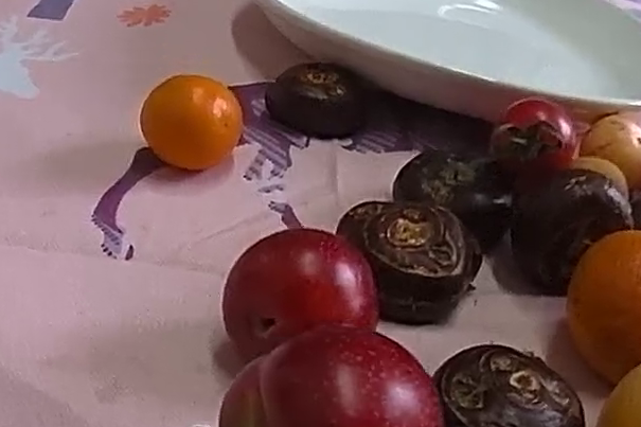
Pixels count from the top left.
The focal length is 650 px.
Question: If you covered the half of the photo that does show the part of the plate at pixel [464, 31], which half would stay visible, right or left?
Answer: left

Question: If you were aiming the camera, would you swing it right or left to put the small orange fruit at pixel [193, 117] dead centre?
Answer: left

